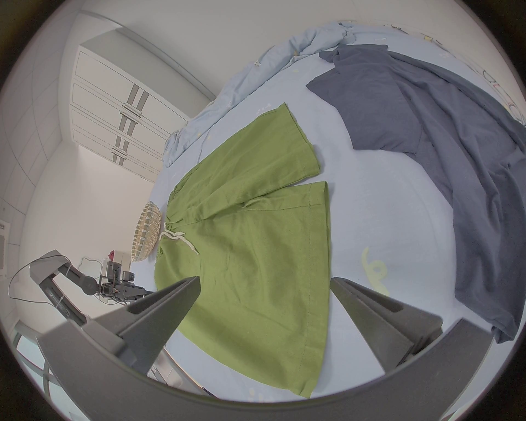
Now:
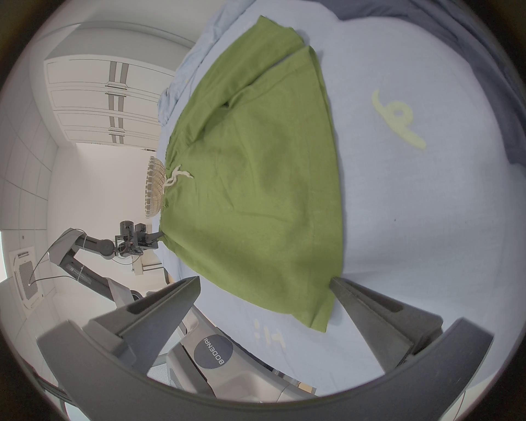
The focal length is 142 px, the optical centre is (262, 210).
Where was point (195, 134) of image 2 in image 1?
[207, 215]
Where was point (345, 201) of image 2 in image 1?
[330, 323]
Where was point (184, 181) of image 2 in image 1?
[187, 250]
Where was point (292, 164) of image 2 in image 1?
[297, 289]
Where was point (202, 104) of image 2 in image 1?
[220, 195]
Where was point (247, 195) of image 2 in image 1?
[255, 298]
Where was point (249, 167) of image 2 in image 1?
[259, 276]
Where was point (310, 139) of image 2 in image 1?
[312, 275]
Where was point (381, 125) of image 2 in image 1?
[363, 275]
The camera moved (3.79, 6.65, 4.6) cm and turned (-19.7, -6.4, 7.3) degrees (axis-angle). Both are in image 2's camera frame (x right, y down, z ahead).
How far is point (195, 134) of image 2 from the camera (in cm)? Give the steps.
In image 1: (207, 215)
Lens distortion: too large to triangulate
Depth by eye ≈ 22.3 cm
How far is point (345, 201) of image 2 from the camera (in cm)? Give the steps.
In image 1: (330, 323)
Lens distortion: too large to triangulate
Depth by eye ≈ 8.8 cm
